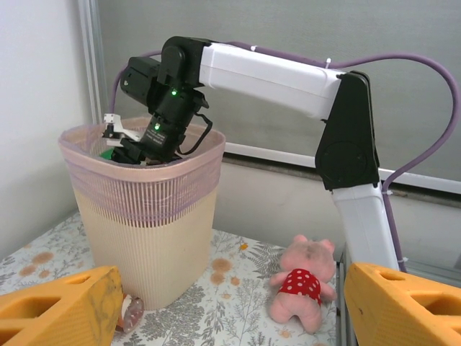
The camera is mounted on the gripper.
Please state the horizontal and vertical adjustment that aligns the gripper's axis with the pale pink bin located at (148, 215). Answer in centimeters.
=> Left: 12.4 centimeters, down: 16.7 centimeters.
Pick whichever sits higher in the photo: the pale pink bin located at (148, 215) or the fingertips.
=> The pale pink bin located at (148, 215).
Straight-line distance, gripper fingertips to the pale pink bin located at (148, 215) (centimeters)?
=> Roughly 35.2 centimeters.
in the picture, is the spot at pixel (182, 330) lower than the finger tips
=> Yes.
